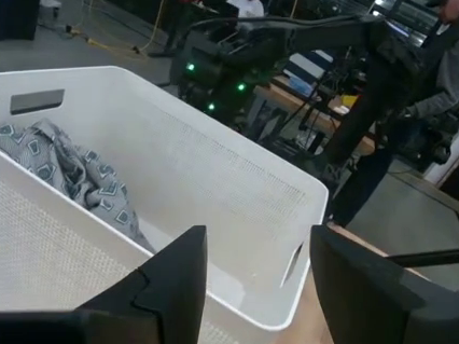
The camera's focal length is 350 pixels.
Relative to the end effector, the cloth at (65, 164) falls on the left.
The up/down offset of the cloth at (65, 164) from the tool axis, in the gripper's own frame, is 6.1 cm down.
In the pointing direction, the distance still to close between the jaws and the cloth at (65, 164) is 27.4 cm.
